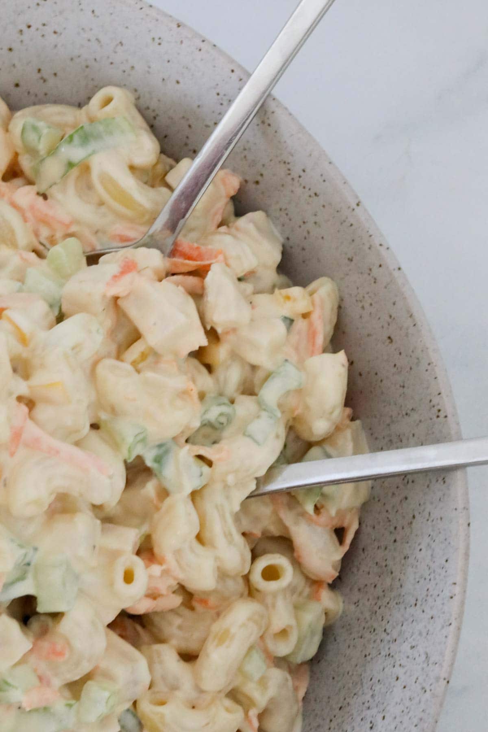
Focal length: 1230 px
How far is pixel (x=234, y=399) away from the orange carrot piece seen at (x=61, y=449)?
Somewhere around 0.058 m.
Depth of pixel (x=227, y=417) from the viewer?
About 0.347 m.
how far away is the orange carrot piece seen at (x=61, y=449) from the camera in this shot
Looks like 0.319 m.
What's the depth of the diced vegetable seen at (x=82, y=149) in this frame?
Roughly 0.363 m from the viewpoint.
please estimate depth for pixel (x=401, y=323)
It's 0.354 m away.
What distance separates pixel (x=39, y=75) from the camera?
The camera is 0.378 m from pixel (x=39, y=75).
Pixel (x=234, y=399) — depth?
Roughly 0.354 m from the viewpoint.
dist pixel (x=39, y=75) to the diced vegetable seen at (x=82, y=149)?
Best guess: 0.033 m.
